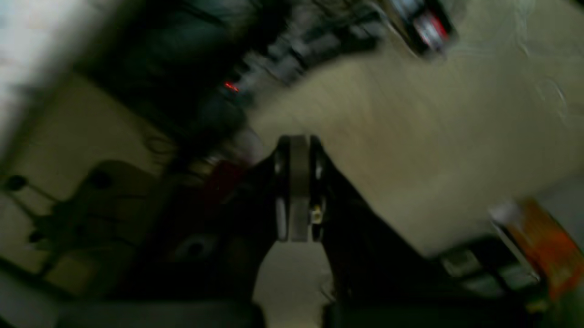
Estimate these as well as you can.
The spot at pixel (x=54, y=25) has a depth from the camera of 5 in.
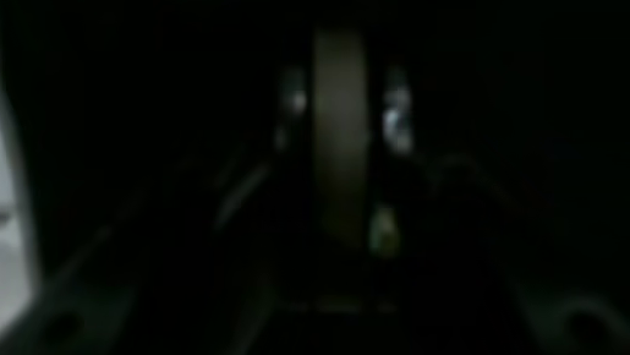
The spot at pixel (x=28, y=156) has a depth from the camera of 5 in.
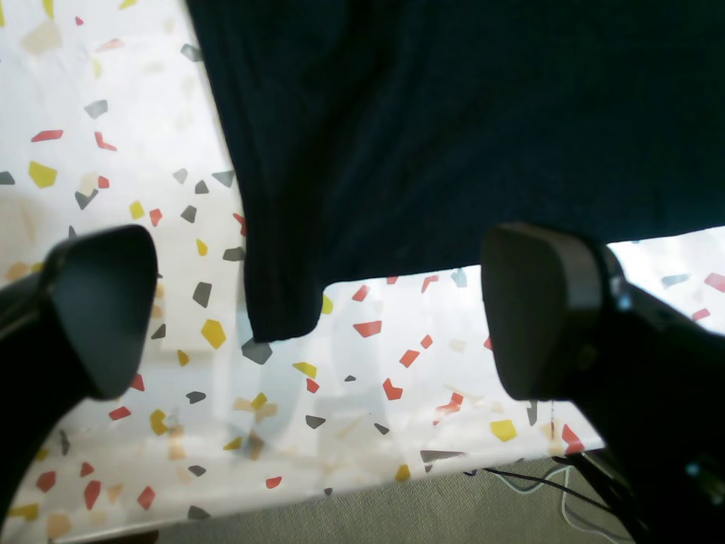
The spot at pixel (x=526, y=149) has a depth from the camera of 8 in.
